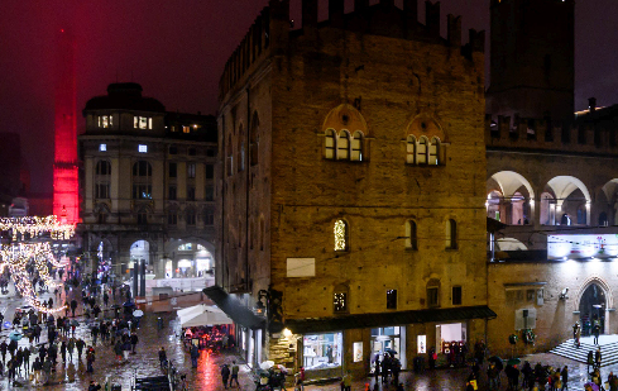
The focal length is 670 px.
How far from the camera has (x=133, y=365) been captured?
3379 centimetres

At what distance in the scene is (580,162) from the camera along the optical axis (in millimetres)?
40319

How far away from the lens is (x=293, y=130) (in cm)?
2974

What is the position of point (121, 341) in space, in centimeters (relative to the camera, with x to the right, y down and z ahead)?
(-916, 750, 3638)

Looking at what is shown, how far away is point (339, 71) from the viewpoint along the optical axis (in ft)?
100

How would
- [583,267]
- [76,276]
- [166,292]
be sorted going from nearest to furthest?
[583,267] < [166,292] < [76,276]

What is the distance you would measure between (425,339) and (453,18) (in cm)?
1536

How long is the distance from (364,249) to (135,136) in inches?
1895

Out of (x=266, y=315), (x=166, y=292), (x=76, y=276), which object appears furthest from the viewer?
(x=76, y=276)

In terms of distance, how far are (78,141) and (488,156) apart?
161 feet

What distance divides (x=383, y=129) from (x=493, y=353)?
487 inches

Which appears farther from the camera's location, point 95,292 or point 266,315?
point 95,292

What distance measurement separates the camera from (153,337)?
41.6m

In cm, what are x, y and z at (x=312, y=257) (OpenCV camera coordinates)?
(30, 271, 2946)

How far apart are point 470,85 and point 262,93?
32.5 feet

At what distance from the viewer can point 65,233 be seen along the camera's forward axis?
274ft

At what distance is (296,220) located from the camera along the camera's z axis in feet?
96.8

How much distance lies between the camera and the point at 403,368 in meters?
30.3

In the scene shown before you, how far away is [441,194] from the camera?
31.8 meters

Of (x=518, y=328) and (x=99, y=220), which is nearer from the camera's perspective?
(x=518, y=328)

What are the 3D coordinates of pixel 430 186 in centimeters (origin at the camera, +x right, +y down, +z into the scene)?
(583, -42, 3165)

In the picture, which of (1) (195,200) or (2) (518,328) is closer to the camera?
(2) (518,328)

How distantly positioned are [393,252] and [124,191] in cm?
4780
